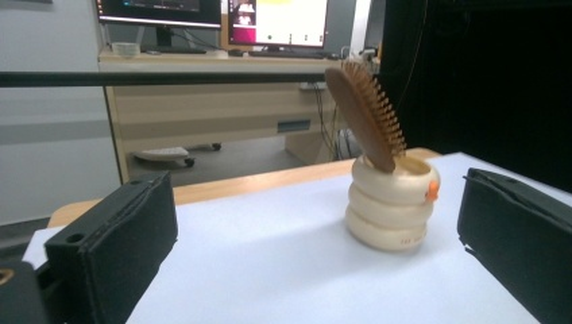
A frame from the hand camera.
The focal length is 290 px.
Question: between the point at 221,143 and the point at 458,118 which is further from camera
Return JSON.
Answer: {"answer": "point at 221,143"}

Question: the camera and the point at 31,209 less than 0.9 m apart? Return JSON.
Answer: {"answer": false}

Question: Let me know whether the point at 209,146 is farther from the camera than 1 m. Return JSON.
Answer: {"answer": true}

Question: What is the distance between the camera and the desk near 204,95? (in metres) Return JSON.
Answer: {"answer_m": 1.40}

